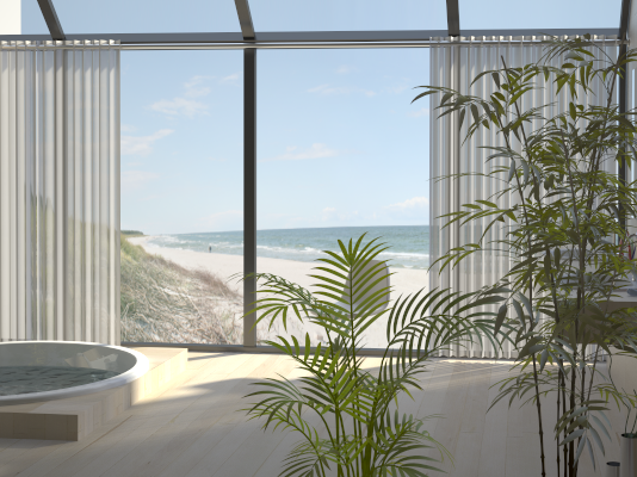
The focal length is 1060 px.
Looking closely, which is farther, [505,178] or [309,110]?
[309,110]

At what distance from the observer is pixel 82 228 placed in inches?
287

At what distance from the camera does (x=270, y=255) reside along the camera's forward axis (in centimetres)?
1743

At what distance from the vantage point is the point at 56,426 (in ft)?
16.9

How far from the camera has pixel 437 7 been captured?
665 inches

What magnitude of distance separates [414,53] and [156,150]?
4434mm

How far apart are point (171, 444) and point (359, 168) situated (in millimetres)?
12470

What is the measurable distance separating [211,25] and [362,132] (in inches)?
117

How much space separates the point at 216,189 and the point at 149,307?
2.15m

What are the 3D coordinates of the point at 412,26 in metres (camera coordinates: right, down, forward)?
(1.52, -3.46, 16.99)

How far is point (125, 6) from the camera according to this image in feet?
54.4

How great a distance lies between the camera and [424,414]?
555cm

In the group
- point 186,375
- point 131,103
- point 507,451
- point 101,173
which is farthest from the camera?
point 131,103

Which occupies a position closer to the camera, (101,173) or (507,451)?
(507,451)

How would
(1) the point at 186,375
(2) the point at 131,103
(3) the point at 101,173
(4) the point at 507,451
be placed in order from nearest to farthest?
(4) the point at 507,451 < (1) the point at 186,375 < (3) the point at 101,173 < (2) the point at 131,103

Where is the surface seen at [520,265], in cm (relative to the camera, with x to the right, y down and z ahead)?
(56, 7, 291)

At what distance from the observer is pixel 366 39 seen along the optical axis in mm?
6889

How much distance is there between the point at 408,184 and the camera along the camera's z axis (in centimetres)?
1723

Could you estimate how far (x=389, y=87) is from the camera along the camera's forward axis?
17128 millimetres

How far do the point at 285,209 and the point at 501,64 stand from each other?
10896 mm

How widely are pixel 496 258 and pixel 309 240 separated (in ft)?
35.3

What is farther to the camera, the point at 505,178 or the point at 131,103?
the point at 131,103

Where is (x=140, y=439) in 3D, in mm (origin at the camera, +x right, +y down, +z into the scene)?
(-841, 948, 5167)
